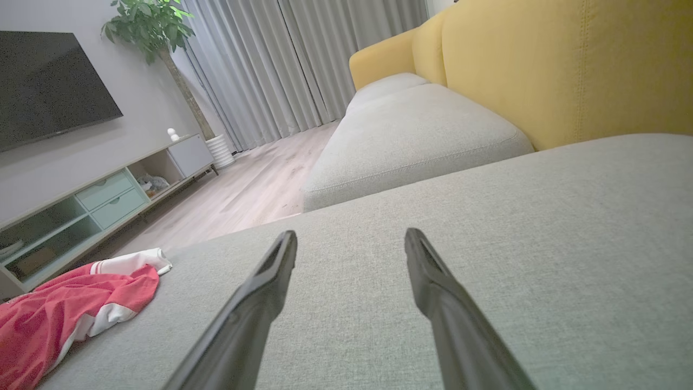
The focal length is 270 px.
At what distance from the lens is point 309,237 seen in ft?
1.20

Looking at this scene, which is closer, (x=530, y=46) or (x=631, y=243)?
(x=631, y=243)

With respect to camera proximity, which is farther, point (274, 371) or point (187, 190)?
point (187, 190)

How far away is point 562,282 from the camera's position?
0.636ft

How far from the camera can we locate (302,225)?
1.371ft

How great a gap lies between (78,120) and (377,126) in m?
2.47

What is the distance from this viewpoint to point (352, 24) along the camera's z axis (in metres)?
3.07

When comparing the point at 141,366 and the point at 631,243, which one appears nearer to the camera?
the point at 631,243

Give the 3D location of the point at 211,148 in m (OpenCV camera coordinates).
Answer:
(-1.578, -0.794, 3.095)

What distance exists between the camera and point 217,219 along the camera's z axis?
1.75m

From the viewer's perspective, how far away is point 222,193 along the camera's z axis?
2276mm

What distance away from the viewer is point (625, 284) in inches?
7.01

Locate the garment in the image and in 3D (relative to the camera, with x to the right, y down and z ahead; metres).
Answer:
(70,308), at (-0.345, 0.114, 0.317)

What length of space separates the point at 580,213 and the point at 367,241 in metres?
0.21

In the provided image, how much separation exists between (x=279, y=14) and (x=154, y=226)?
274.7 cm

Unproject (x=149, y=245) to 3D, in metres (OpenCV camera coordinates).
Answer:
(-1.330, 0.190, 1.771)

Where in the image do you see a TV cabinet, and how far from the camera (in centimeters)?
(102, 201), 182.1 centimeters

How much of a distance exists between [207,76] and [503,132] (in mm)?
4014

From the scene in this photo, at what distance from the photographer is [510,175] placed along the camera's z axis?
1.163 feet
